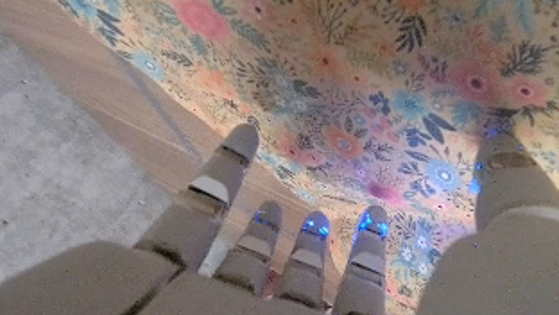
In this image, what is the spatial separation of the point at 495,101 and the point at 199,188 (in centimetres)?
9.0

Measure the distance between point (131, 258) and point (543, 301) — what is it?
0.07 m

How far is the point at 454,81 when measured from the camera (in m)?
0.12

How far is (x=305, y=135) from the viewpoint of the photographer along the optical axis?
0.18 m

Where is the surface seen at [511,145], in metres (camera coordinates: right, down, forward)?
(0.064, -0.003, 0.103)

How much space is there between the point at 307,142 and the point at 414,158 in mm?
52

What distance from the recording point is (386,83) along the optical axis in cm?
13.3

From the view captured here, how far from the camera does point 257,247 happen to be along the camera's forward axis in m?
0.14

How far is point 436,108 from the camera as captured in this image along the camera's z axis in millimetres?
124

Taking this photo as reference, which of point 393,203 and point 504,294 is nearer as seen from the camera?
point 504,294

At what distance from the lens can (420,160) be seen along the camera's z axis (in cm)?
14.4

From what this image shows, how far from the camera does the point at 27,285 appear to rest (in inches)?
2.65

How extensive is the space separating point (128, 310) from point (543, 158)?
11.6 centimetres

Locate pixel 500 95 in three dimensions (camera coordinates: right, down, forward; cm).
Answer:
(6.3, -1.6, 10.8)

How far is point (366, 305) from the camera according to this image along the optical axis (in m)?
0.12

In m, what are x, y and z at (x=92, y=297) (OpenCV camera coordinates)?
(-0.030, 0.021, 0.067)

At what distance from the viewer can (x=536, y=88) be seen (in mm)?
102

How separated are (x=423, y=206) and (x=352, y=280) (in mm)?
51

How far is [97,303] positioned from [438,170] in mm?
118
